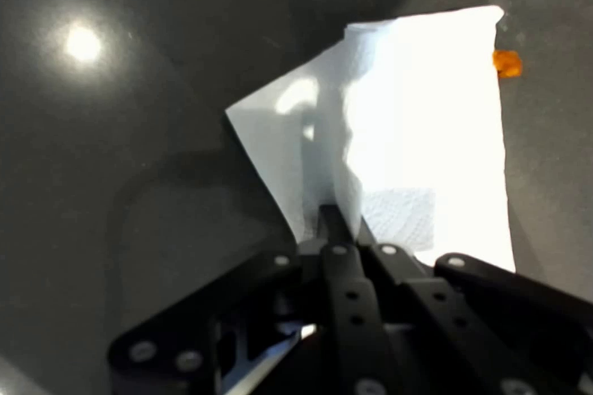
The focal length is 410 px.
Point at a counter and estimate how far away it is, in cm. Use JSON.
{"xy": [47, 225], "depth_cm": 16.0}
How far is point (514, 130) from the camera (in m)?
0.173
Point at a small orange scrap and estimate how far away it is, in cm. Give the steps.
Pixel: (509, 65)
Edges: (506, 50), (509, 78)
Size in pixels = sqrt((509 - 506)^2 + (78 - 50)^2) = 28 px
Real size ≈ 1.1 cm
Depth = focal length * real size / size in pixels = 410 * 1.1 / 28 = 16.1 cm
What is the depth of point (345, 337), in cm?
8.4
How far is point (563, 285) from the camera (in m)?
0.191
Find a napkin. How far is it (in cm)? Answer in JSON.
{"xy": [448, 124], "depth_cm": 16.3}
